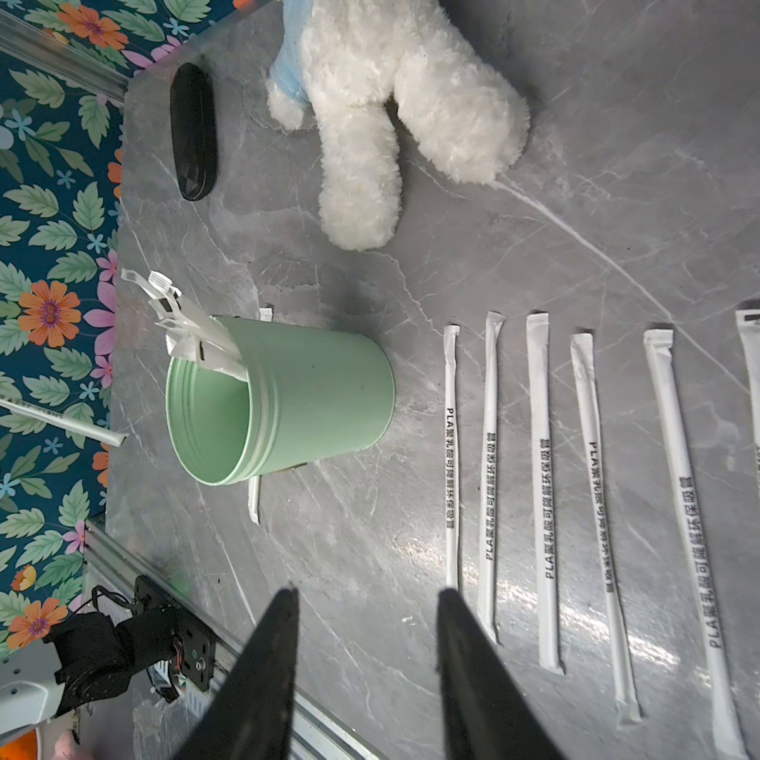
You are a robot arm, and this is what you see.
What is the distance between the camera and the teddy bear seen at 383,98? I need it in centimetres. Roughly is fine. Return JSON. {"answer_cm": 32}
Please tell me how far I should go up or down in the gripper frame to center on the teddy bear seen at 383,98. I need it in centimetres. Roughly is fine. Return JSON. Use signs: + is down. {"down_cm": -12}
What's the horizontal offset of the teddy bear seen at 383,98 from the tool tip in this view? I need it in centimetres. Roughly is fine. Return JSON. Positive means right. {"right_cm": 2}
